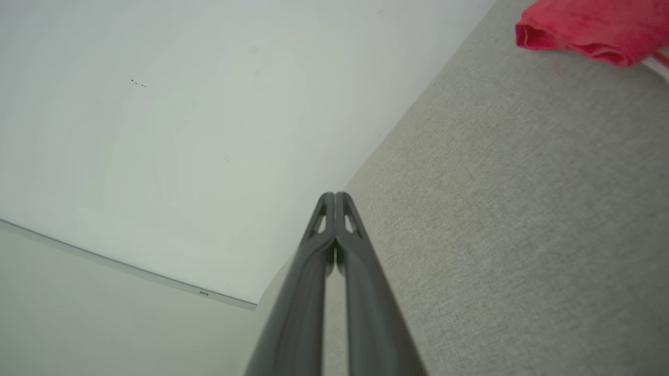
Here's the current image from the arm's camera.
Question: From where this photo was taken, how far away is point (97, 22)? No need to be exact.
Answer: 22 inches.

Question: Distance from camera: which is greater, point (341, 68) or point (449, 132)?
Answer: Point (341, 68).

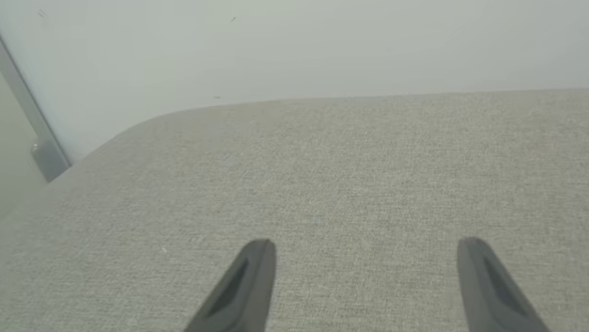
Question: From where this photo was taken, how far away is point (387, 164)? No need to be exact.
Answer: 13 inches.

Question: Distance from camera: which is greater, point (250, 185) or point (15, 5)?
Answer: Point (15, 5).

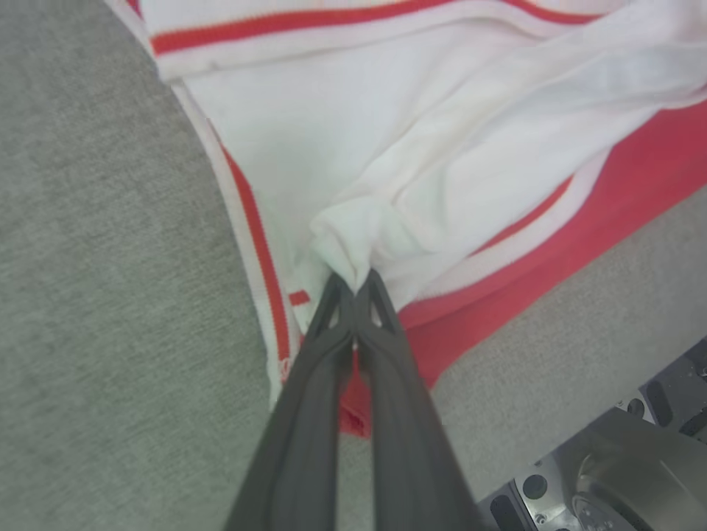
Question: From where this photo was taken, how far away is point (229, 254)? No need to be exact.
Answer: 4 inches.

